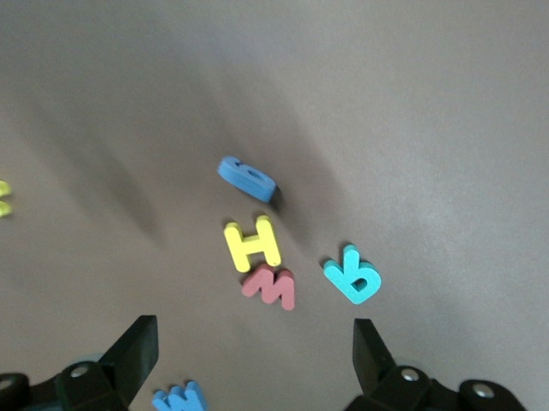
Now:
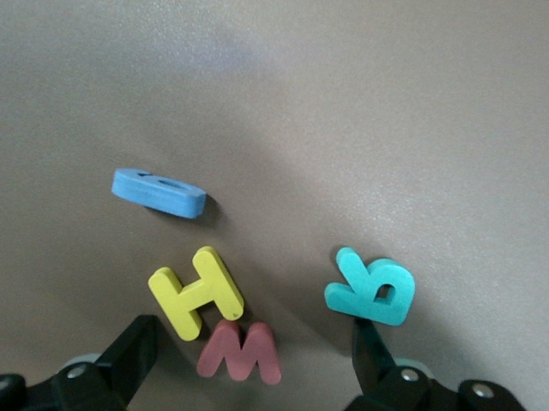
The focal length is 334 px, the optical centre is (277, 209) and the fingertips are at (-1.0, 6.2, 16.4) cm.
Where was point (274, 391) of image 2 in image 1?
[286, 314]
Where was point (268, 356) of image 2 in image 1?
[289, 292]
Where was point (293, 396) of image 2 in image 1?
[298, 320]
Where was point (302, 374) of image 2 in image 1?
[307, 308]
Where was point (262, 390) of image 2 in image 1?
[279, 312]
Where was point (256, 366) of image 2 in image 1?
[280, 297]
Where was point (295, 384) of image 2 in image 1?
[302, 313]
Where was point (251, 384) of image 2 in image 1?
[274, 307]
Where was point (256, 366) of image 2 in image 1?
[279, 297]
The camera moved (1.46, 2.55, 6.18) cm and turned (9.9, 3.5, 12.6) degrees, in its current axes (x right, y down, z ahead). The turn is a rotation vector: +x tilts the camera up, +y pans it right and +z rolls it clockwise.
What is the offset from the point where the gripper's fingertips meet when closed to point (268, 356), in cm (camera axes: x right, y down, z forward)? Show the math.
Same point in image 1: (289, 292)
Lens distortion: small, but there's too little parallax to triangulate reliably
Depth by eye ≈ 13.5 cm
Right of the camera = (x − centre x) × depth / focal length = (268 − 277) × 13.5 / 334 = -0.4 cm
Down from the camera = (y − centre y) × depth / focal length = (356 − 209) × 13.5 / 334 = 5.9 cm
From the fingertips = (right, down, depth) − fingertips = (-0.4, 5.9, 13.5) − (-1.0, 6.2, 16.4) = (0.6, -0.3, -2.9) cm
Is that point where the fingertips would close? maybe
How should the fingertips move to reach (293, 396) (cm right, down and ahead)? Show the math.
Same point in image 1: (298, 320)
Lens distortion: small
Without the rotation = (298, 320) rotated by (-9.9, -3.5, -12.6) degrees = (311, 382)
Disparity in x = 311 − 293 = 18 px
Pixels from centre = 311 − 277 = 34 px
Depth = (focal length × move right − pixels from centre × move ahead) / disparity = (334 × 1.46 − 34 × 6.18) / 18 = (487.64 − 210.12) / 18 = 277.52 / 18 = 15.4 cm
Right of the camera = (x − centre x) × depth / focal length = (293 − 277) × 15.4 / 334 = 0.7 cm
Down from the camera = (y − centre y) × depth / focal length = (396 − 209) × 15.4 / 334 = 8.6 cm
From the fingertips = (right, down, depth) − fingertips = (0.7, 8.6, 15.4) − (-1.0, 6.2, 16.4) = (1.7, 2.4, -1.0) cm
Is that point where the fingertips would close? no
